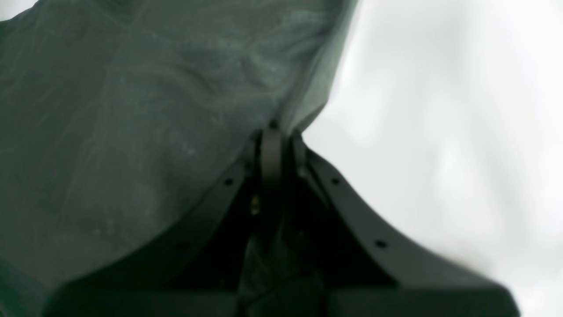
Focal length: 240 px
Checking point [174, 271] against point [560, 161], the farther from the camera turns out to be point [560, 161].
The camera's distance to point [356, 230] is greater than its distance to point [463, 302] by one inch.
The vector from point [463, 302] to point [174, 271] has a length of two inches.
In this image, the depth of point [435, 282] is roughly two inches.
